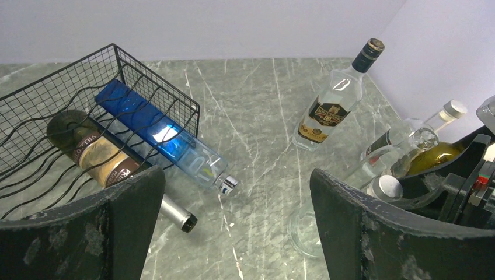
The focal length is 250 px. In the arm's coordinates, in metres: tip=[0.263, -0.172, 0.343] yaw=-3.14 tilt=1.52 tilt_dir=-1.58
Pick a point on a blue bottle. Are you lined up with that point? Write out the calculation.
Blue bottle: at (186, 151)
Spot straight below the gripper: (189, 267)
Error right in the image ≈ -0.035 m
Error up in the image ≈ 0.169 m
Image right, in the arm's axes = (cos(yaw), sin(yaw)) = (cos(-3.14), sin(-3.14)) = (-1.000, -0.002)
Image up, in the arm's axes = (-sin(yaw), cos(yaw)) = (0.002, -1.000)
Move = error right × image right + error up × image up = -0.035 × (-1.000, -0.002) + 0.169 × (0.002, -1.000) = (0.035, -0.169) m
New position = tip + move = (0.263, -0.172) + (0.035, -0.169) = (0.298, -0.341) m
Length of the move = √(0.035² + (-0.169)²) = 0.173 m
Lined up (within 0.02 m)? 0.173 ≥ 0.02, so no
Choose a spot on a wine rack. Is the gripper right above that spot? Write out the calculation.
Wine rack: at (44, 181)
Spot straight below the gripper: (189, 267)
Error right in the image ≈ -0.264 m
Error up in the image ≈ 0.119 m
Image right, in the arm's axes = (cos(yaw), sin(yaw)) = (cos(-3.14), sin(-3.14)) = (-1.000, -0.002)
Image up, in the arm's axes = (-sin(yaw), cos(yaw)) = (0.002, -1.000)
Move = error right × image right + error up × image up = -0.264 × (-1.000, -0.002) + 0.119 × (0.002, -1.000) = (0.264, -0.118) m
New position = tip + move = (0.263, -0.172) + (0.264, -0.118) = (0.527, -0.290) m
Length of the move = √(0.264² + (-0.118)²) = 0.289 m
Lined up (within 0.02 m)? 0.289 ≥ 0.02, so no
